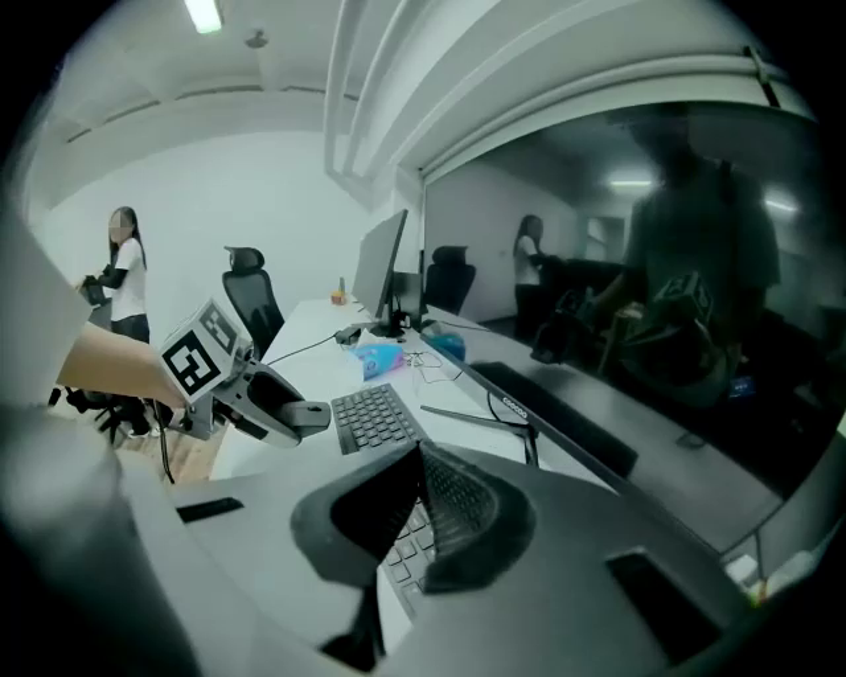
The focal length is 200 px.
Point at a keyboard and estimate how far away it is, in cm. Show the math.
Location: (372, 419)
Endpoints: (337, 432), (407, 411)
Size in pixels = √((407 - 337)² + (432 - 411)²) = 73 px
True size ≈ 12.9 cm
Distance = focal length · true size / size in pixels = 200 · 12.9 / 73 = 35.3 cm
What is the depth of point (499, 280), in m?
0.253
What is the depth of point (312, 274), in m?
1.825
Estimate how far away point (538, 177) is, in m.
0.166
